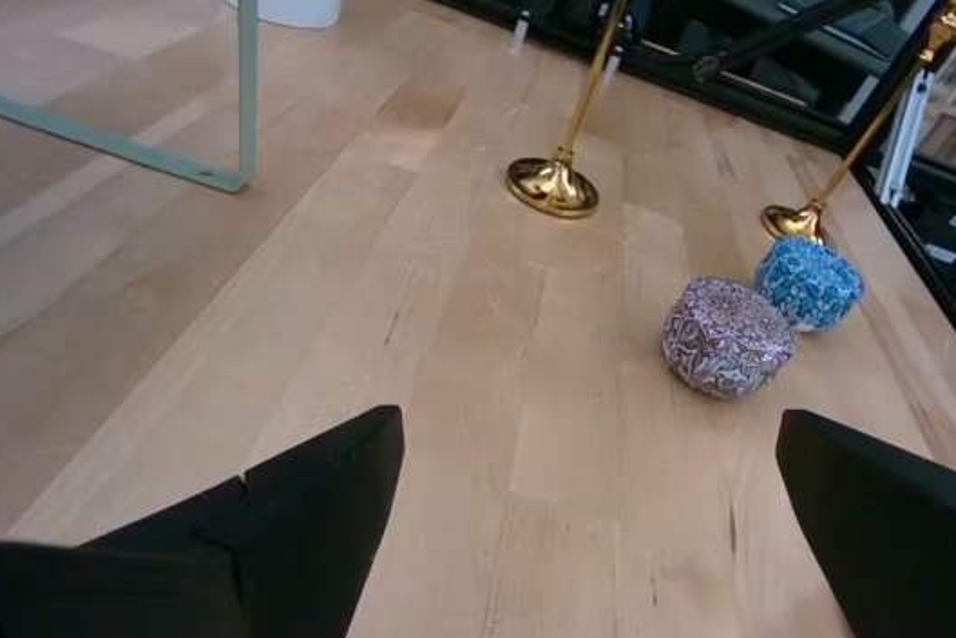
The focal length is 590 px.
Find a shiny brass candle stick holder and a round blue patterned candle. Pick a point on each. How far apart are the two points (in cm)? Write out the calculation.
Shiny brass candle stick holder: at (551, 187), depth ≈ 40.0 cm
Round blue patterned candle: at (808, 280), depth ≈ 36.7 cm
Difference across the image ≈ 17.3 cm
Depth difference = 40.0 − 36.7 = 3.3 cm
Total distance = √(difference across the image² + depth difference²) = √(17.3² + 3.3²) = 17.6 cm
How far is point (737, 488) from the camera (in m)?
0.27
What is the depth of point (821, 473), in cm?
9.2
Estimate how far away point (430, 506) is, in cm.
21.6
